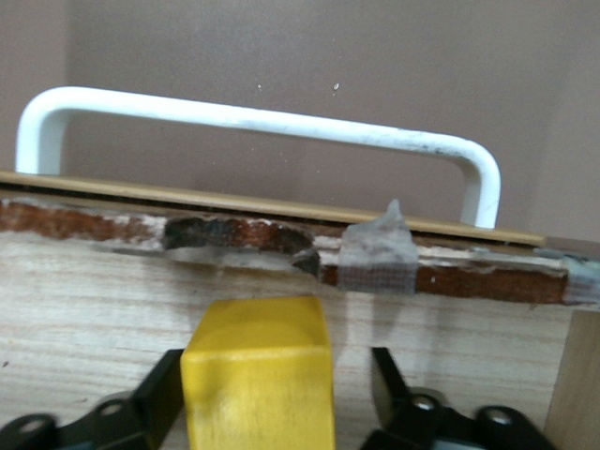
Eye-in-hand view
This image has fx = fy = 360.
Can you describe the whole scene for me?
A close view looks down on pale wood, with a yellow block between the black fingers of a gripper at the bottom. Above it runs a chipped, reddish-brown edge with bits of whitish tape stuck on it. Beyond that edge, a white bar handle stands out against a plain grey-brown surface.
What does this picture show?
A yellow block sits between two black gripper fingers over a pale wooden surface, beside a worn wooden edge with a white handle beyond it.
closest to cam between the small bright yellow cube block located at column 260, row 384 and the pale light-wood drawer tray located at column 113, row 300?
small bright yellow cube block
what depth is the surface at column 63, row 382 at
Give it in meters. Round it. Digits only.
0.16
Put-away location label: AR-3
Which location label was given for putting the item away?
The location label given is AR-3.
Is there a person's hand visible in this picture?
No, there is no hand in view.
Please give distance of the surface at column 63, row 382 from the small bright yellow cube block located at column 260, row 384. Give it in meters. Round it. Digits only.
0.11
